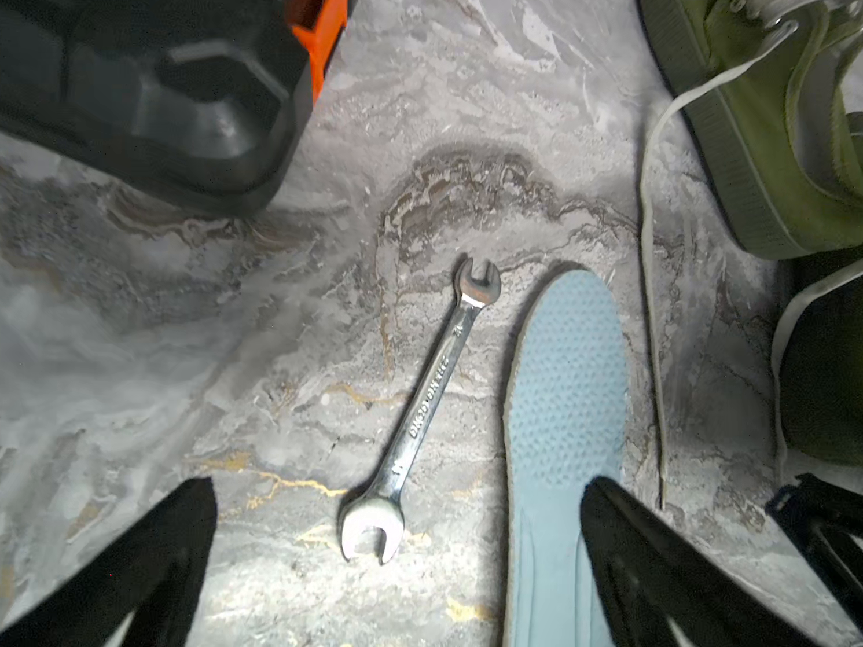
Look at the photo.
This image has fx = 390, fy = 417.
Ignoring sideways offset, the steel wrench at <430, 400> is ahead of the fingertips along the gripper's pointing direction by 3.4 in.
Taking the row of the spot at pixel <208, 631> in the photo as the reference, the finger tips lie above it.
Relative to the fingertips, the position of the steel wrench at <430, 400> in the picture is higher.
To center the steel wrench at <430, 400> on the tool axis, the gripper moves 0.6 in to the right and 1.9 in down.
